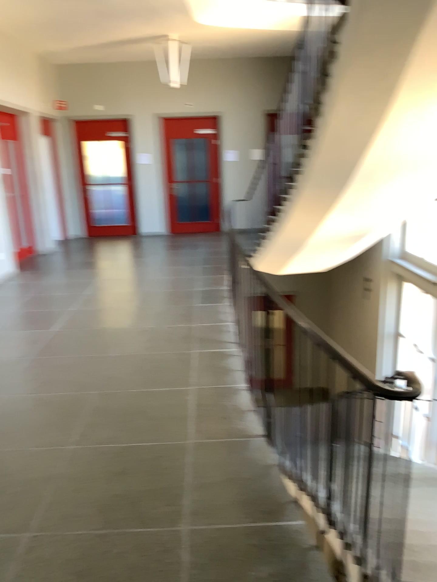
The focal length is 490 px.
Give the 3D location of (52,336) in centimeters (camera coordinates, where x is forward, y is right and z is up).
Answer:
(449, -153, -48)

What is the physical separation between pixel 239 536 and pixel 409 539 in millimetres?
1066

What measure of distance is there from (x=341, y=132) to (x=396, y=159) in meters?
0.64

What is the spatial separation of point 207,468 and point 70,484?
2.27 ft

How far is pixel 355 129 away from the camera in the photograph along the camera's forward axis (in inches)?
149

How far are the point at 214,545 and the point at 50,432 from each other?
134 centimetres

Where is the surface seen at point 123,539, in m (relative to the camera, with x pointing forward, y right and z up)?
(2.08, -0.41, -1.09)

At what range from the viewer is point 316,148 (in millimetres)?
4098

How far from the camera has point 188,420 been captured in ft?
9.87

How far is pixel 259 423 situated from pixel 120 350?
1.61 meters

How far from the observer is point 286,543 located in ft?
6.64

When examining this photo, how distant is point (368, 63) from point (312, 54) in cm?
46

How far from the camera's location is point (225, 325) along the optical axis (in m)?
4.61

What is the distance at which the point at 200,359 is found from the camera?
392 cm

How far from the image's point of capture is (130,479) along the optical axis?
2463mm

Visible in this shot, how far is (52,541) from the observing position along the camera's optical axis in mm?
2082

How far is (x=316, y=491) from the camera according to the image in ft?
12.2

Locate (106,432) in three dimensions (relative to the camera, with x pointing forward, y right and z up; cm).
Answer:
(290, -66, -88)
